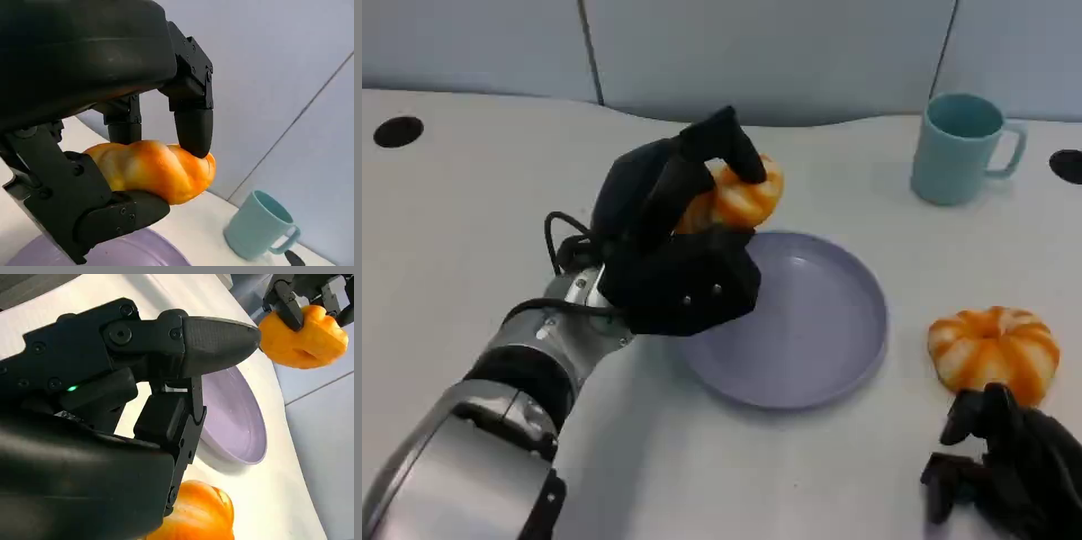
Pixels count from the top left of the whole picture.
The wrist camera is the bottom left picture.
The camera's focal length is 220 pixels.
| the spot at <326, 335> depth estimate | 9.0 in |
